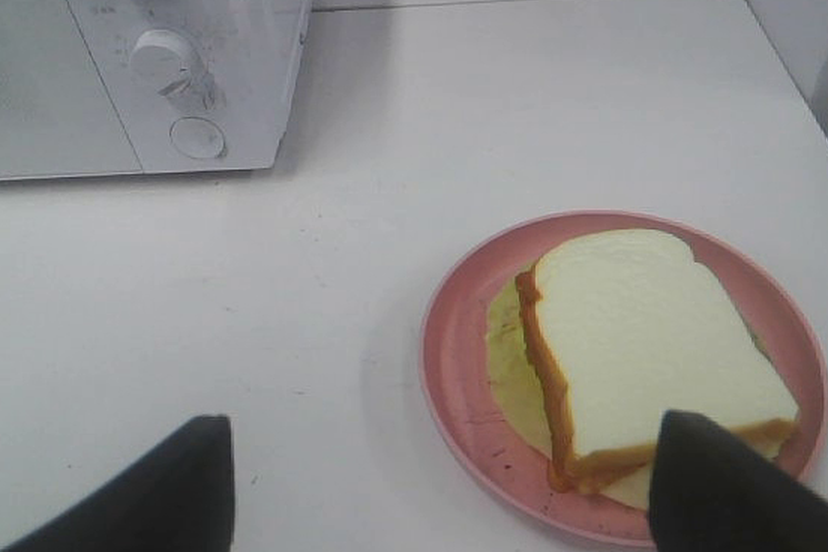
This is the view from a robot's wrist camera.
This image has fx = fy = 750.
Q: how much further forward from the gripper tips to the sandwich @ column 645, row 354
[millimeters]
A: 225 mm
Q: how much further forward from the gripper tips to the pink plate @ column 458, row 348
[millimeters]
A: 281 mm
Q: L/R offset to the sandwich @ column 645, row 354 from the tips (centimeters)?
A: right by 10.4 cm
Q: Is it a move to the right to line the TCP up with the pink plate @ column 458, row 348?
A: yes
